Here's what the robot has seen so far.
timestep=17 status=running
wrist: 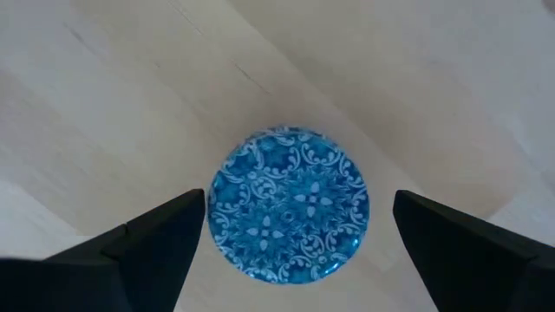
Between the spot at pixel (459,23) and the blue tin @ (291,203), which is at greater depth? The spot at pixel (459,23)
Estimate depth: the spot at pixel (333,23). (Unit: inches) About 5.0 inches
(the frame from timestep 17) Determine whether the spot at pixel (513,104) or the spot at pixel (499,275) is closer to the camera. The spot at pixel (499,275)
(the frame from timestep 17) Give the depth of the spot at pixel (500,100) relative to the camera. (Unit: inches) About 5.3 inches
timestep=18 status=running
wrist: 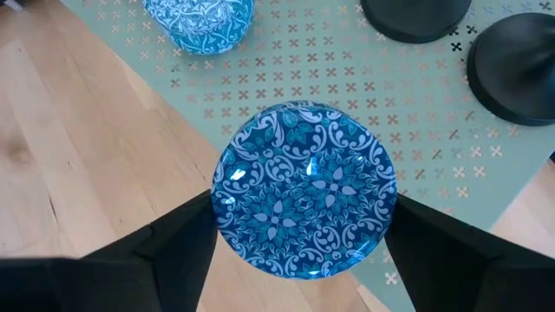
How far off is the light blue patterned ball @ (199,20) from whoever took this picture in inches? About 6.3 inches
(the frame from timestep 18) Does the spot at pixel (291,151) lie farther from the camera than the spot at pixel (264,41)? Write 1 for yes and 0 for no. 0
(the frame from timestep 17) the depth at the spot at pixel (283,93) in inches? About 5.3 inches
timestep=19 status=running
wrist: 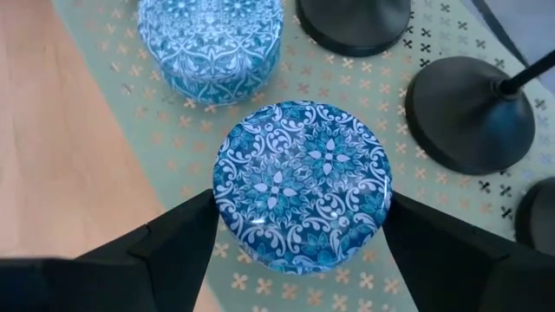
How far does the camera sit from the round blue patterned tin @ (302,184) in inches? About 3.5 inches
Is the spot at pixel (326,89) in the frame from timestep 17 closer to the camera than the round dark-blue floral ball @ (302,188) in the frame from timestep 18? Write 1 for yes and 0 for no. 0
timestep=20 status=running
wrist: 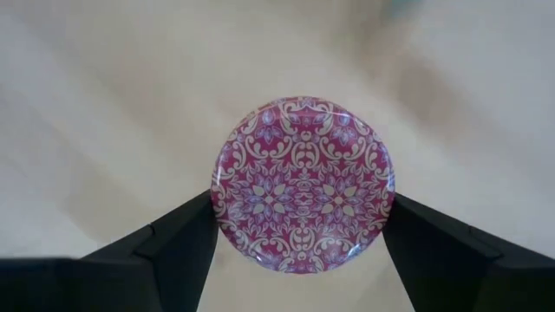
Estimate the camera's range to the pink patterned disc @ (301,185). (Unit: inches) About 3.5 inches
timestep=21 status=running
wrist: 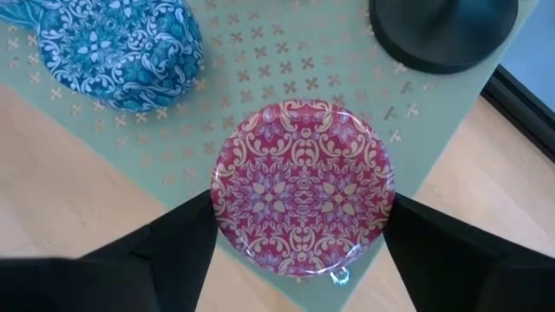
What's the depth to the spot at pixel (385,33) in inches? About 5.2 inches
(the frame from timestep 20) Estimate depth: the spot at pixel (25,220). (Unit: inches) About 8.7 inches
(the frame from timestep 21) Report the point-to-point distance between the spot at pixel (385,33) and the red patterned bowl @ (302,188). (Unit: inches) About 3.5 inches
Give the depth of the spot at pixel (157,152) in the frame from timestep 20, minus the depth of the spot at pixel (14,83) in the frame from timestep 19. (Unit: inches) -2.5 inches
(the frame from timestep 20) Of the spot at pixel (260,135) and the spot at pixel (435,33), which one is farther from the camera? The spot at pixel (435,33)
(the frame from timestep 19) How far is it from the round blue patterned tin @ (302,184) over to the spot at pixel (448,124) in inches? About 3.7 inches
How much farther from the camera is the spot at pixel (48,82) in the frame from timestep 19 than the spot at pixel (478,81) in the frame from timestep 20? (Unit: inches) 2.6 inches
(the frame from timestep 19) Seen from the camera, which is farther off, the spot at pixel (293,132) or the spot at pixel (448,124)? The spot at pixel (448,124)
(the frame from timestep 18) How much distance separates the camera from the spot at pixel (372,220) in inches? About 3.6 inches
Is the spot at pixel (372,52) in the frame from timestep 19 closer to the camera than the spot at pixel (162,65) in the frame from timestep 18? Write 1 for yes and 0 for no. 1
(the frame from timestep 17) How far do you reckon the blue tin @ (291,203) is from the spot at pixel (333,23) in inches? About 3.3 inches
